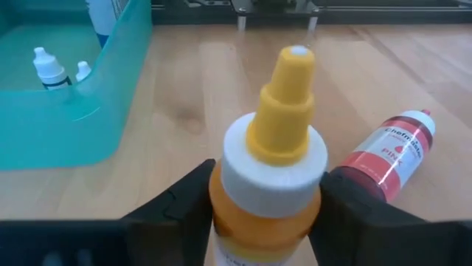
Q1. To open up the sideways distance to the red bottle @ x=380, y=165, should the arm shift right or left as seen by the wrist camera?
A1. Left.

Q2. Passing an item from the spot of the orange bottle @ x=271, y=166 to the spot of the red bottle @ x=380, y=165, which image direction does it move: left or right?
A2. Right.

